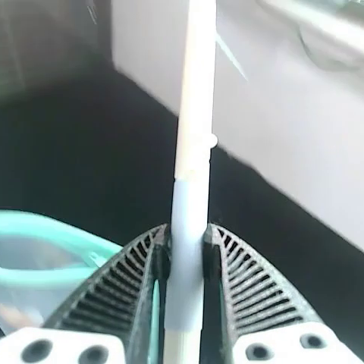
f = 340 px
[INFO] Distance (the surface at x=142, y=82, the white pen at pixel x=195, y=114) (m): 0.578
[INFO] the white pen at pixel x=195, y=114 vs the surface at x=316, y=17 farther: surface at x=316, y=17
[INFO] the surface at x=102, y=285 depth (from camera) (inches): 3.8
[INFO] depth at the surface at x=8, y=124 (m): 0.610
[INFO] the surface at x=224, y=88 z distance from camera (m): 0.526
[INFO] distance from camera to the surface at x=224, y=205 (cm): 54.9
